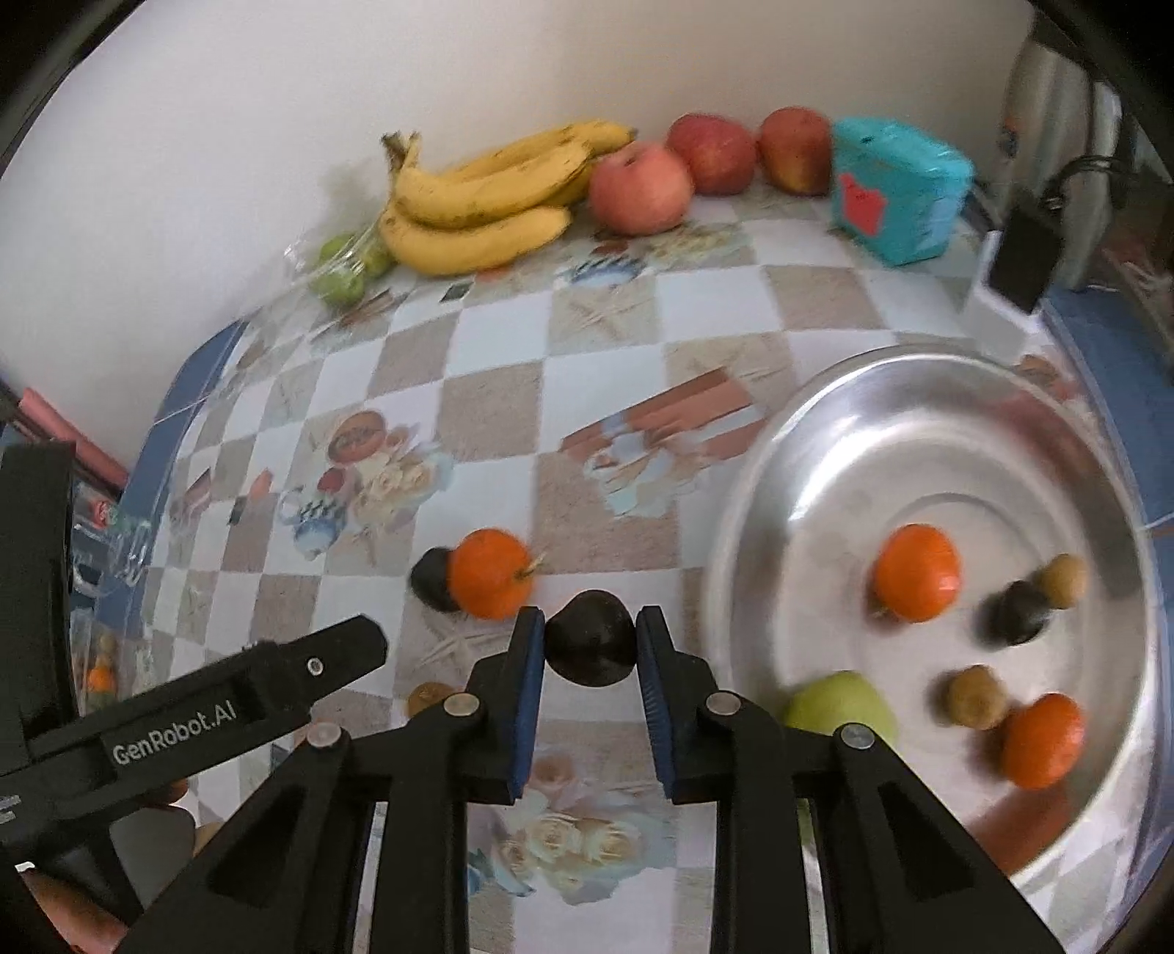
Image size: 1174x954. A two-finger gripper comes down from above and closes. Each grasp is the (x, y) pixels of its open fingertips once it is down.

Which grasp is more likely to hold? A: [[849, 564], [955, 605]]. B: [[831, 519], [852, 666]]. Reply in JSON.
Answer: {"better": "A", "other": "misses"}

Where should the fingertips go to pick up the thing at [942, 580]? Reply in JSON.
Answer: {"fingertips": [[871, 519], [938, 646]]}

